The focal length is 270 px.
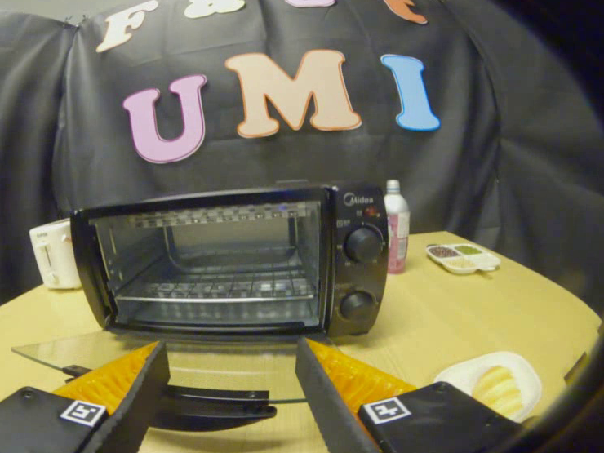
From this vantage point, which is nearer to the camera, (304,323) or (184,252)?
(304,323)

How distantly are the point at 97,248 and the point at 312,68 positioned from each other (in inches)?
28.22

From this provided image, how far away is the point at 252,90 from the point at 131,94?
41.7 cm

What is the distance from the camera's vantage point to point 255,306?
0.319 meters

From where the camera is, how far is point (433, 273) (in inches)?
19.35

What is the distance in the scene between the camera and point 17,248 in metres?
0.503

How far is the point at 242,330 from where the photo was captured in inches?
10.84

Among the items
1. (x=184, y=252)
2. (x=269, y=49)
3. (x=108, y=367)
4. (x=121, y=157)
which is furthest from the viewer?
(x=121, y=157)

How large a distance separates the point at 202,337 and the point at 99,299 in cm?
13.5

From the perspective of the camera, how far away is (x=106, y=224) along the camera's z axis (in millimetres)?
242

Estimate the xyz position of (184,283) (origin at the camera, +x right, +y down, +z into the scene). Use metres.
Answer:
(-0.168, 0.095, 0.350)

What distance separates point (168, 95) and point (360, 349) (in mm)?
858

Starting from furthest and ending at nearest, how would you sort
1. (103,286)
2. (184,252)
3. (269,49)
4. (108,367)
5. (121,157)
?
(121,157), (269,49), (184,252), (103,286), (108,367)

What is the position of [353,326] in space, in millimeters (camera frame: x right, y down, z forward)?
(65, 129, 285)

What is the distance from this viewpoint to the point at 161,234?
0.402 meters

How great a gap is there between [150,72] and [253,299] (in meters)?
0.857

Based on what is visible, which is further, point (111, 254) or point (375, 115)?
point (375, 115)

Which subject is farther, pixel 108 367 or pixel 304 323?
pixel 304 323

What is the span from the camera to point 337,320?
0.278m

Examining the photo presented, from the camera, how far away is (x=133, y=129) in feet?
2.180

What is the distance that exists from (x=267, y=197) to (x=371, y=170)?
1.770 ft

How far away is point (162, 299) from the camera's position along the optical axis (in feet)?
0.946

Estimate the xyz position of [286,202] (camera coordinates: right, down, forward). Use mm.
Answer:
(-14, -26, 248)
